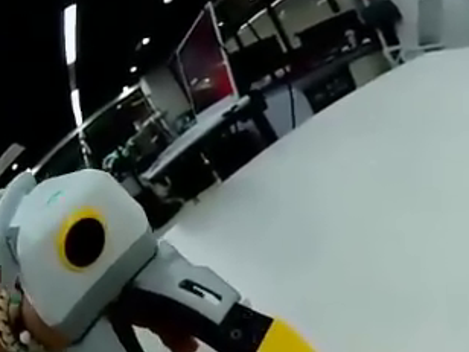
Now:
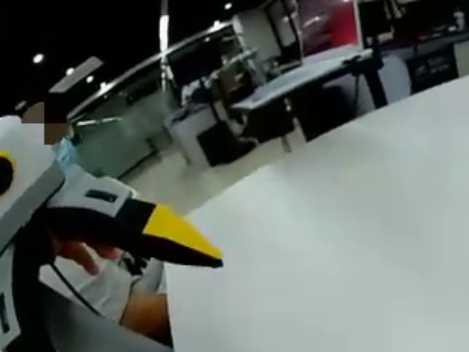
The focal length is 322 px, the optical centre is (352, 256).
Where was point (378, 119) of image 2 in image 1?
[264, 160]
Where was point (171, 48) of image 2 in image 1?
[86, 121]
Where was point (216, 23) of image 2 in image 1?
[125, 89]
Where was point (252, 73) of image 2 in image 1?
[165, 134]
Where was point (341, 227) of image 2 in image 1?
[225, 270]
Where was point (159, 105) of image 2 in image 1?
hidden
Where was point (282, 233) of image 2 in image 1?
hidden
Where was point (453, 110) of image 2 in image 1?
[327, 134]
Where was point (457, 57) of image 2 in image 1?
[354, 74]
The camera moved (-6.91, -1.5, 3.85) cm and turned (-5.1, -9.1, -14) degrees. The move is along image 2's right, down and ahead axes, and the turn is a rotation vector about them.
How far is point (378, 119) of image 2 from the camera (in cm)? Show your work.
Match in image 1: (264, 160)
Lens distortion: too large to triangulate
Depth ≈ 54.4 cm
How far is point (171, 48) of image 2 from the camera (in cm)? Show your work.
Match in image 1: (86, 121)
Lens distortion: too large to triangulate
Depth ≈ 337.5 cm
